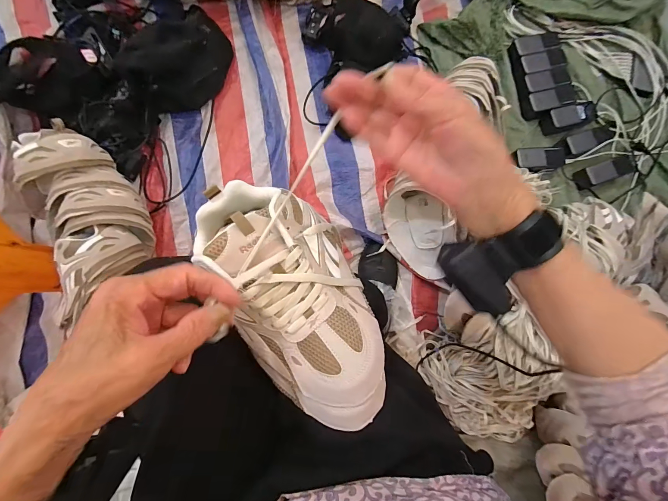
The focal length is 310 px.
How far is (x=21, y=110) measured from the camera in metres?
0.734

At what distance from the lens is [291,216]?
0.993 ft

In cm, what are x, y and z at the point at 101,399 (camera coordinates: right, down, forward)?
(-13.3, 8.5, 17.4)

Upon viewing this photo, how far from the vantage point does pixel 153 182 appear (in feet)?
2.503

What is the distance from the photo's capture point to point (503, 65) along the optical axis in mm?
804

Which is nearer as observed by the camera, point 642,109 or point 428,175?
point 428,175

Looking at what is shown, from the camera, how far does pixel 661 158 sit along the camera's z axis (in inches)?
32.23

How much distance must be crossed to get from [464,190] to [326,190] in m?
0.551

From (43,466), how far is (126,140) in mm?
748

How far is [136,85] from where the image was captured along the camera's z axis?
26.04 inches

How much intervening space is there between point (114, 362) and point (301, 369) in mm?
157

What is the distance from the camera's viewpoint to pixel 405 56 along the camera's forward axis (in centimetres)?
80.3

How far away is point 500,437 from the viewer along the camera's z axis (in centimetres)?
73.7

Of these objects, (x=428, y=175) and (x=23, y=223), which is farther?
(x=23, y=223)

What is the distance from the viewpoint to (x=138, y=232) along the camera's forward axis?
701 millimetres

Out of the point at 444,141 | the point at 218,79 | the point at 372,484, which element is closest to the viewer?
the point at 444,141

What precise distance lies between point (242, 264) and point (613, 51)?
46.79 inches

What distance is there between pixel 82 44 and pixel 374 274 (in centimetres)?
87.5

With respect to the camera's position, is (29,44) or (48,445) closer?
(48,445)

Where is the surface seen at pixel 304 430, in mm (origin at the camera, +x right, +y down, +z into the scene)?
(-32, 194, 329)

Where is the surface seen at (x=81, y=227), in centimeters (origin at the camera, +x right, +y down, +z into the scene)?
(-49.9, -4.6, 60.4)

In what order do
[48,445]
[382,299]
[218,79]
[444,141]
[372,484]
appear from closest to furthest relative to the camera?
[48,445]
[444,141]
[372,484]
[382,299]
[218,79]

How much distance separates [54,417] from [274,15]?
97.3cm
